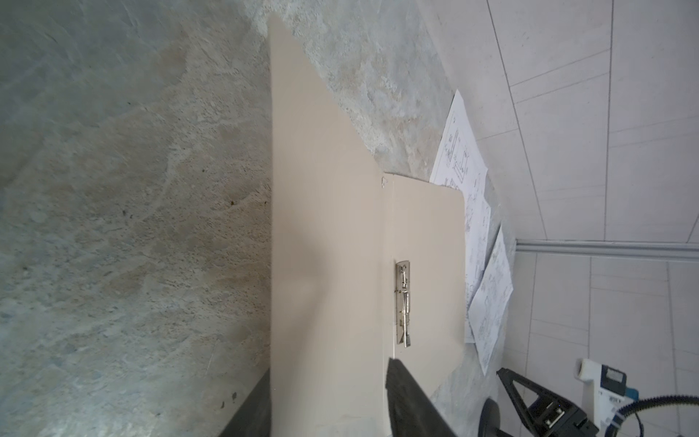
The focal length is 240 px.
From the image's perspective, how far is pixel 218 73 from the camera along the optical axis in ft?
0.544

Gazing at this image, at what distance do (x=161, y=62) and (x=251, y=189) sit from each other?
85 mm

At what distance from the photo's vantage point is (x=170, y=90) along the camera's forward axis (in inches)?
5.79

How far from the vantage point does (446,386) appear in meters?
0.424

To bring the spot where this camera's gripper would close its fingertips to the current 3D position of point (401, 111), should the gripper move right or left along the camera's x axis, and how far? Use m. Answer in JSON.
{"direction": "right", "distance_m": 0.083}

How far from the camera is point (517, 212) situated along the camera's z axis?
0.713m

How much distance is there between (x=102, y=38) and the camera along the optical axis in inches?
4.99

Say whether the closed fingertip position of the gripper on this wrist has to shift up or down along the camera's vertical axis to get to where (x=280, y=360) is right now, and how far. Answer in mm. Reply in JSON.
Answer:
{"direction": "down", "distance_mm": 45}

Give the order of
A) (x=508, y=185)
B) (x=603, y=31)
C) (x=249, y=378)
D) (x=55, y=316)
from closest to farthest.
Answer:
1. (x=55, y=316)
2. (x=249, y=378)
3. (x=603, y=31)
4. (x=508, y=185)

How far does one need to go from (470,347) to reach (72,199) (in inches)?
24.00

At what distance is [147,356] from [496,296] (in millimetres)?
734

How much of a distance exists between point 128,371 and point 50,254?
0.068 metres

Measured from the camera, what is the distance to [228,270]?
171mm

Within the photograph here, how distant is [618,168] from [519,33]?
355mm

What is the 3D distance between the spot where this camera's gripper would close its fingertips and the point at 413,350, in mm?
277

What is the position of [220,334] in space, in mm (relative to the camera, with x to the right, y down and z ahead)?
(-81, 66, 167)

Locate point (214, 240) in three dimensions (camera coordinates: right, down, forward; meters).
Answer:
(-0.084, 0.006, 0.165)

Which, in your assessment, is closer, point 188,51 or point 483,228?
point 188,51

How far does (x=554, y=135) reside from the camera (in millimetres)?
475

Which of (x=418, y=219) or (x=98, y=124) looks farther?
(x=418, y=219)

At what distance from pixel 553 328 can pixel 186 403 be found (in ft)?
2.955

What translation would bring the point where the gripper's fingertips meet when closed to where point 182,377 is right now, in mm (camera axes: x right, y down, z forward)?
(-97, 34, 58)

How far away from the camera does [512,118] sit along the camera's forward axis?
475mm

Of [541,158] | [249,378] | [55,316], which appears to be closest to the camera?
[55,316]

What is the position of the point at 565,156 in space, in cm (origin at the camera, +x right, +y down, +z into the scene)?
(47.1, -14.5, 50.6)

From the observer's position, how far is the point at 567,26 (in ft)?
1.104

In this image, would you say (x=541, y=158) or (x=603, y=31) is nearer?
(x=603, y=31)
